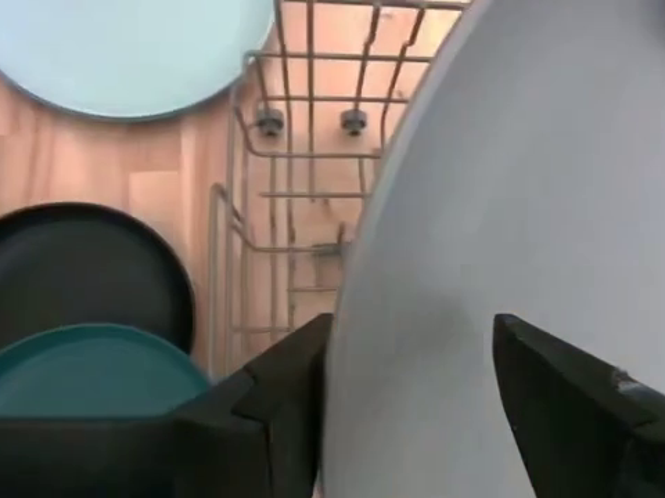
Please tell me the depth of the teal plate at 85,371 as seen from the camera. Give it in inches. Just the number. 12.5
How far in front of the tool tip does the rack at 279,270 sit along the gripper's axis, ignoring sideways offset, in inches? Just the number. 10.8
Figure out whether the teal plate at 85,371 lies left or right of the hand. left
gripper to the rack at 279,270: go left or go right? left
